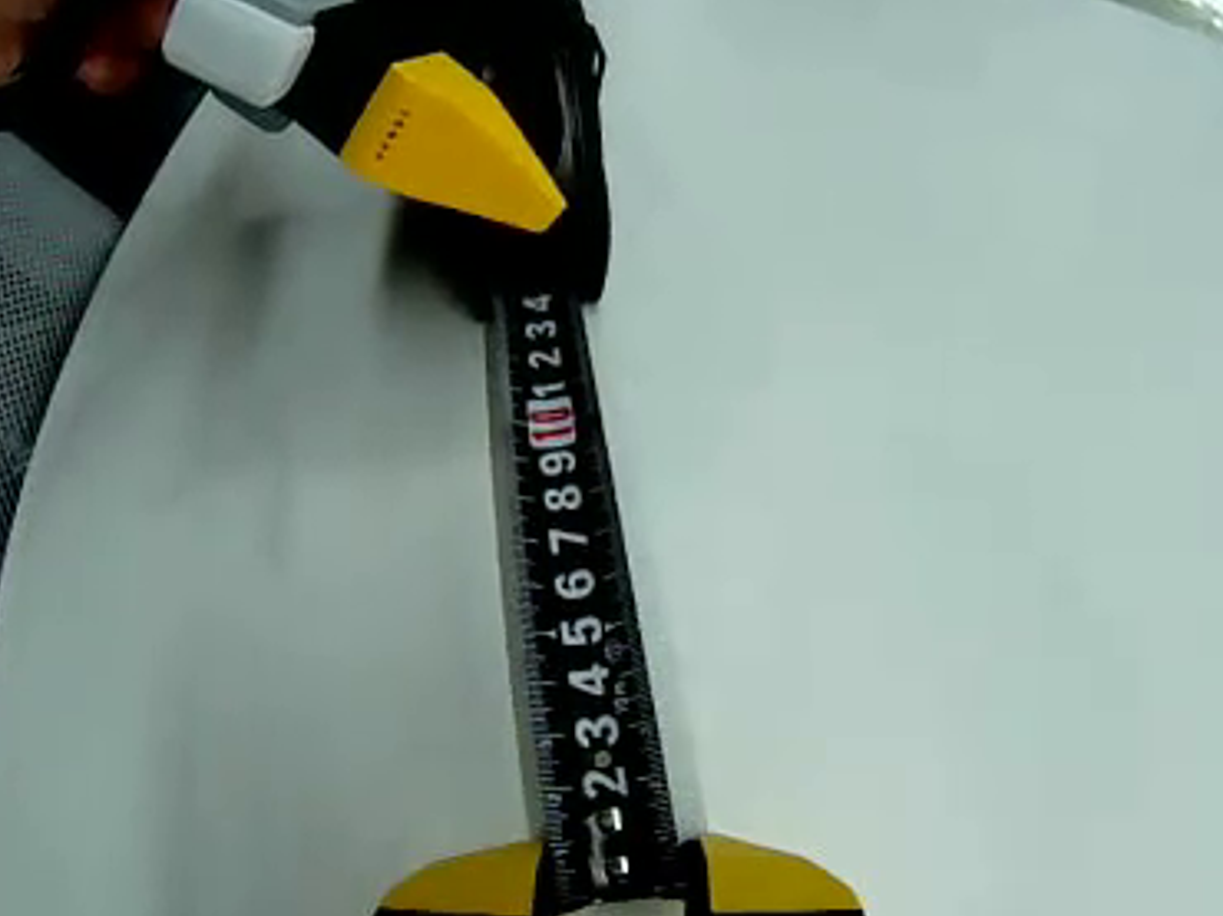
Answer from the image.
Verify: width of the tape measure > 4 cm? Yes or no?
no
